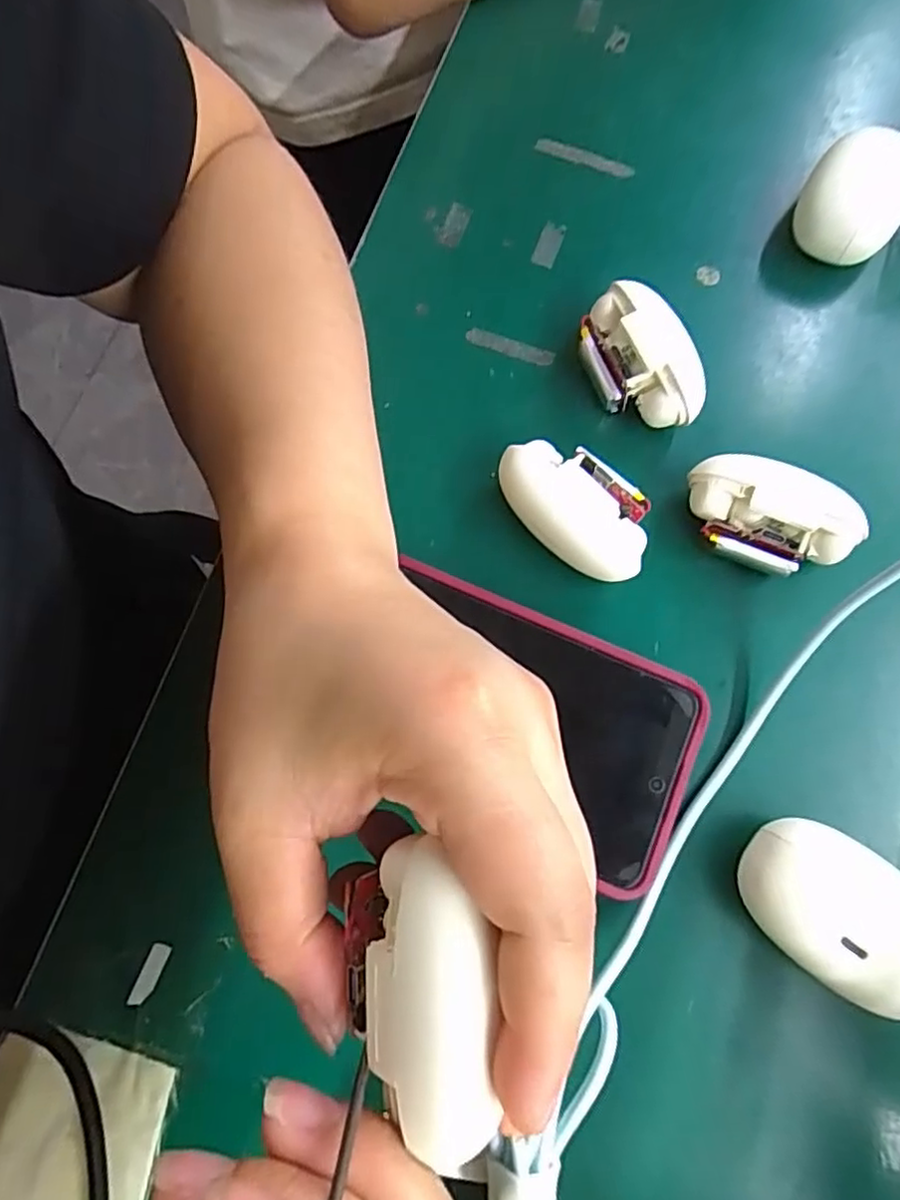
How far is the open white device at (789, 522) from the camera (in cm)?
25.1
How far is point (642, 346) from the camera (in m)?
0.254
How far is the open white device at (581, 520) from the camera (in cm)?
25.4
